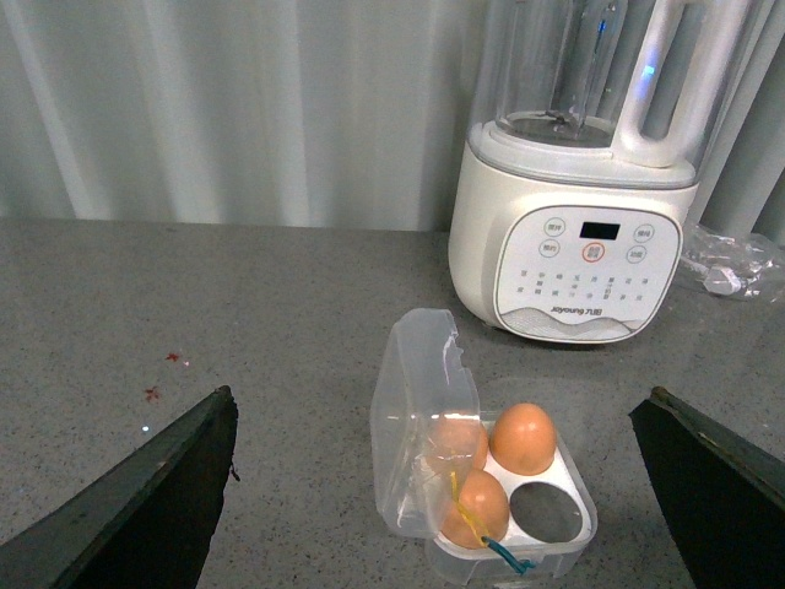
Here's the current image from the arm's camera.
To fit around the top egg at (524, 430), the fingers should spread 1.6 in.
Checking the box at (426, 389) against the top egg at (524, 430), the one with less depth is the box.
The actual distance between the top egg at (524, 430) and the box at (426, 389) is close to 4.7 in.
